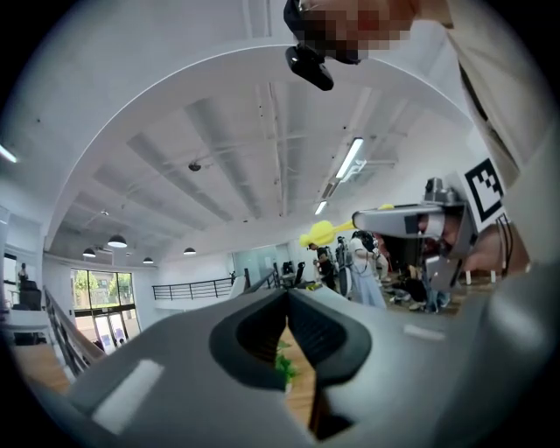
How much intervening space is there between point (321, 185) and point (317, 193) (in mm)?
529

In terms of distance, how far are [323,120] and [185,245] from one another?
709.6 centimetres

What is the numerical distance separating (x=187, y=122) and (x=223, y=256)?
209.18 inches

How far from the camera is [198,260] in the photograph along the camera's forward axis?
5412 mm

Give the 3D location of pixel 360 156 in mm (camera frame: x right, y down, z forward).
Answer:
(1965, -1717, 2853)

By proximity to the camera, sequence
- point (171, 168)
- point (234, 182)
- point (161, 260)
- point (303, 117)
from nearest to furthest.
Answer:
point (303, 117), point (171, 168), point (234, 182), point (161, 260)

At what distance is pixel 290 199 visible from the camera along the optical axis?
5.117m

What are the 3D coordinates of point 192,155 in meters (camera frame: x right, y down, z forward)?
(-1.983, -1.497, 2.357)

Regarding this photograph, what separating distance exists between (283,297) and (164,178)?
399.2 cm

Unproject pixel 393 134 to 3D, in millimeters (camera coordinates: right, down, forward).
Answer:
(2499, -2040, 2131)

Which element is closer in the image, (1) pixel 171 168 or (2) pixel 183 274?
(1) pixel 171 168

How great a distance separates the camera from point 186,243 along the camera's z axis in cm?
550.4

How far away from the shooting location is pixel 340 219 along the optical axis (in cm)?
610.3

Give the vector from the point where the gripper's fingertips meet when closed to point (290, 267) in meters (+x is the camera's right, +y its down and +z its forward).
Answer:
(0.298, 1.880, 5.595)

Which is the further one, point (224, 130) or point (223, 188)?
point (223, 188)

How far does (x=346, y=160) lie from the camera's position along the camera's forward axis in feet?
8.144

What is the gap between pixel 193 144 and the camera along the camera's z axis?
2139mm

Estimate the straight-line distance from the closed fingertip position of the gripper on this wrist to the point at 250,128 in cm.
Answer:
278.4

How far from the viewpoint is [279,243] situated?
592.9 cm

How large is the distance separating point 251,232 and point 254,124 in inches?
181.18

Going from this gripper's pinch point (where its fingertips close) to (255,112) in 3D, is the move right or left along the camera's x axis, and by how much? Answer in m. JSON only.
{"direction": "left", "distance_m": 0.465}

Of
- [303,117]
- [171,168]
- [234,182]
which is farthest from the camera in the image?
[234,182]

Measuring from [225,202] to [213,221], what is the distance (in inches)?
63.64

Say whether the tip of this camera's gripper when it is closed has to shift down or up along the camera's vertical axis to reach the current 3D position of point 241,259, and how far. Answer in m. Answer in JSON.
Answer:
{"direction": "down", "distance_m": 1.570}

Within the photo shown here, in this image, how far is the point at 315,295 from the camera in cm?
9.7

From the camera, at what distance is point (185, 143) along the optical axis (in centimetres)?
202.8

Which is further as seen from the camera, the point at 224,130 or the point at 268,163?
the point at 268,163
